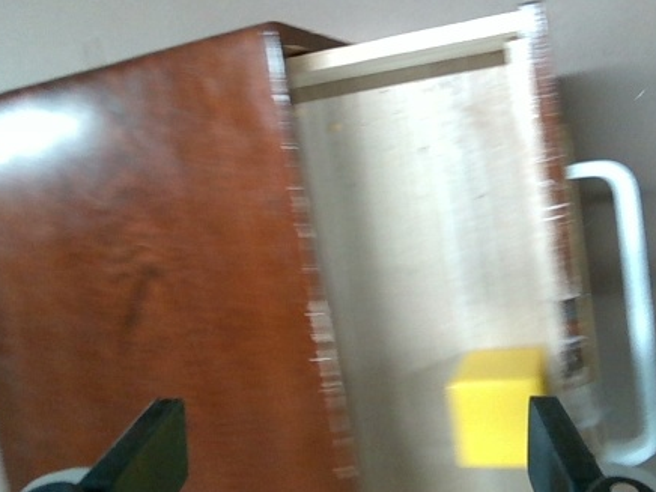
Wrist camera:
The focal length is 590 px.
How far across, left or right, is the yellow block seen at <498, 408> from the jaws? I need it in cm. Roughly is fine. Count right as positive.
6
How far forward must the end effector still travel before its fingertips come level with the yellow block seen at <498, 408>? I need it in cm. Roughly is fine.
13
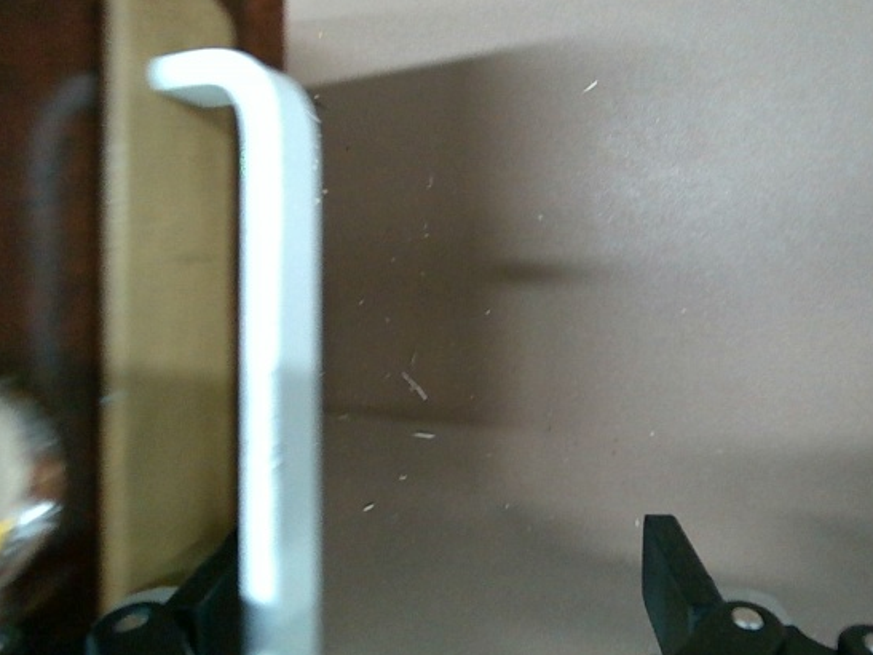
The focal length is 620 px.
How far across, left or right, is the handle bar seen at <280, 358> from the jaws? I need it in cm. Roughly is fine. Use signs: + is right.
-3
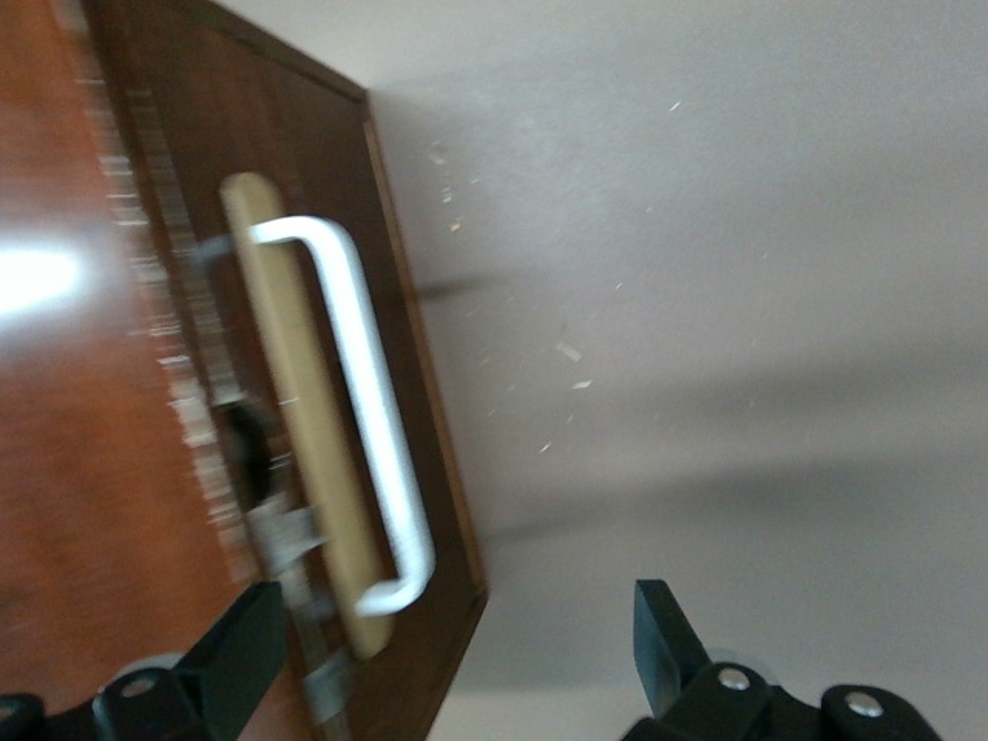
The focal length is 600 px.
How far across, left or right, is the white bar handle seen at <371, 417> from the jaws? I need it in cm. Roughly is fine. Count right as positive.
-4
